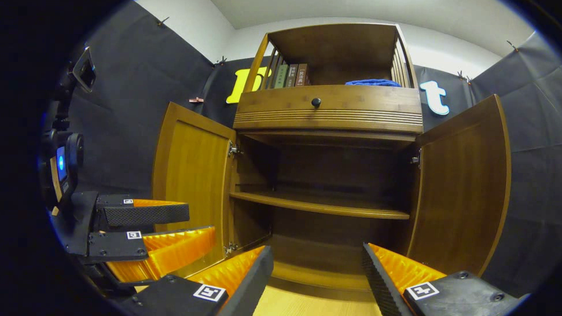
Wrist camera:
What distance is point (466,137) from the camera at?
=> 6.8 inches, roughly.
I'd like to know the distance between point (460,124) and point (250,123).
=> Somewhere around 20.8 inches.
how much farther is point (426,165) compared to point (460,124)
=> About 5.0 inches further away.
